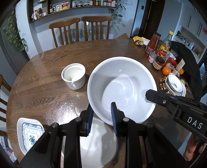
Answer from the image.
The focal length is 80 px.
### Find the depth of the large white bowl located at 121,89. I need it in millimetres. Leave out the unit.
159

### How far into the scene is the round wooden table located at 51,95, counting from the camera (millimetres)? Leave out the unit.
257

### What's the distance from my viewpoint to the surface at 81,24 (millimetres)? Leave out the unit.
926

